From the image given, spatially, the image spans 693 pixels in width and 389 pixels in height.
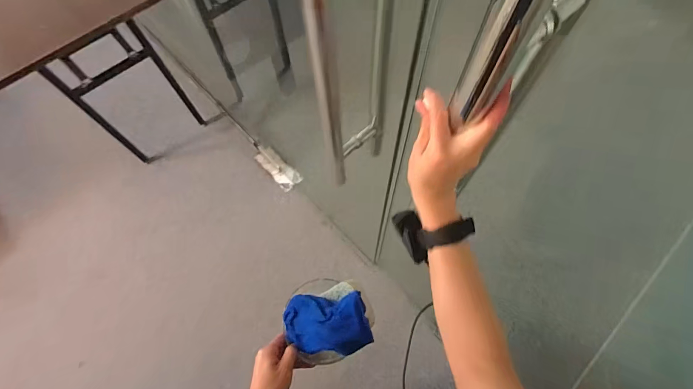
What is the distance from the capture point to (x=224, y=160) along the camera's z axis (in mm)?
1782

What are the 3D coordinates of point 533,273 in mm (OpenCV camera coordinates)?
(790, 333, 1441)

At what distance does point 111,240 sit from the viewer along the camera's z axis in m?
1.834

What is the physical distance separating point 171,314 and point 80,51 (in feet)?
4.144

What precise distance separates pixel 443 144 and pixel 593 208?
3.879 feet

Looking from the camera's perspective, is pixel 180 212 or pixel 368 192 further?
pixel 180 212

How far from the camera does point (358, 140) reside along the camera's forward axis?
0.713 meters

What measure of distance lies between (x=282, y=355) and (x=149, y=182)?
5.429 feet

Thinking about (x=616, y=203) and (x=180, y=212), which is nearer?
(x=616, y=203)

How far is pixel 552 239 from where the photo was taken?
1360 millimetres

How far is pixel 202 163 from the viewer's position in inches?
71.15

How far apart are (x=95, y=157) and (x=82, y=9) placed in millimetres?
764

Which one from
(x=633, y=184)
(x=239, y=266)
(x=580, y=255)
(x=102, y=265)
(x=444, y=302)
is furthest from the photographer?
(x=102, y=265)

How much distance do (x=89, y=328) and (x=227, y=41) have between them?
5.549ft

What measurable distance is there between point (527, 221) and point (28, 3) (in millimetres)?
2442

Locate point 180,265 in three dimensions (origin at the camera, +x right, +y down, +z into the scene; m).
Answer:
(-0.887, 0.377, 1.822)

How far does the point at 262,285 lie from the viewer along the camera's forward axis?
158.7 centimetres

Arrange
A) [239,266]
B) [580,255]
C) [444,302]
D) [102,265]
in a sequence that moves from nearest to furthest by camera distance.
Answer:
[444,302] < [580,255] < [239,266] < [102,265]

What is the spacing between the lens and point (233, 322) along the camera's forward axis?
1576 mm

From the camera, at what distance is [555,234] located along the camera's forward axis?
1345 mm

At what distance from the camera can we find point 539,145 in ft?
4.211

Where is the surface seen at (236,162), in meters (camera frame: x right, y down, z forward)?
(-0.567, -0.163, 1.763)

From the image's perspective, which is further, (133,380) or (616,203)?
(133,380)
